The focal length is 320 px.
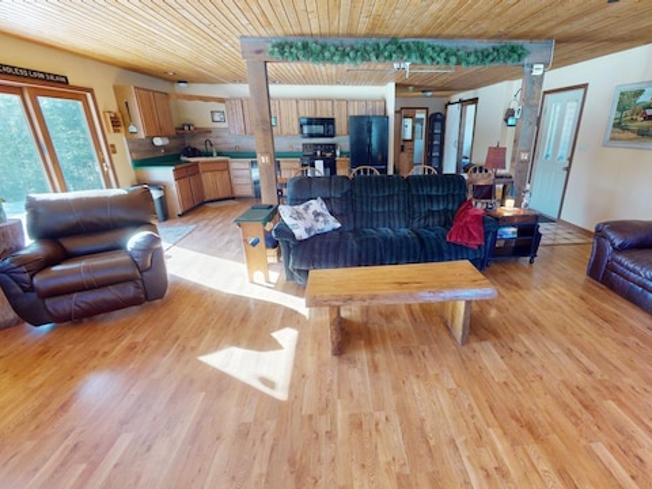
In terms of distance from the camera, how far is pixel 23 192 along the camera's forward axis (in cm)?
419

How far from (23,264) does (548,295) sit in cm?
424

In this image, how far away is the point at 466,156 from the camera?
7754mm

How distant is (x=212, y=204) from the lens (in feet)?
23.0

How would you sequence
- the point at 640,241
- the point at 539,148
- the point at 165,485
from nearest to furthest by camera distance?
the point at 165,485 → the point at 640,241 → the point at 539,148

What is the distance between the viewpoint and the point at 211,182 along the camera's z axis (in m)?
7.00

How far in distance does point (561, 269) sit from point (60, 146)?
20.9 feet

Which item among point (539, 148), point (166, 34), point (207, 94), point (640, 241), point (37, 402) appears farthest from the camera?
point (207, 94)

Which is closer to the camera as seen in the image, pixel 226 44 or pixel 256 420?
pixel 256 420

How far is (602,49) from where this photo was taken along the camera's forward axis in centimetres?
349

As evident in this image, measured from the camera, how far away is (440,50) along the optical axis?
135 inches

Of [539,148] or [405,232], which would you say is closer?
[405,232]

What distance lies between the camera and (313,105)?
6868mm

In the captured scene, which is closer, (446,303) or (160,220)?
(446,303)

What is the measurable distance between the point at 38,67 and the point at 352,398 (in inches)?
204

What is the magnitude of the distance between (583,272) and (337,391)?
118 inches

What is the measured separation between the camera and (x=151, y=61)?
509 centimetres

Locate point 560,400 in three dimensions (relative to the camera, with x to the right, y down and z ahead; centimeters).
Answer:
(136, 90, 168)

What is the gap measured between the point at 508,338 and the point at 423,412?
0.99 metres

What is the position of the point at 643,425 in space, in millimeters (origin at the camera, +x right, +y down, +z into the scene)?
(1675, 957, 1472)

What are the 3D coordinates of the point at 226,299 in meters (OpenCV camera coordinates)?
(-0.89, 0.51, 3.12)

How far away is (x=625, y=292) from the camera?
8.25 feet

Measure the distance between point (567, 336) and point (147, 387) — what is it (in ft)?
9.49
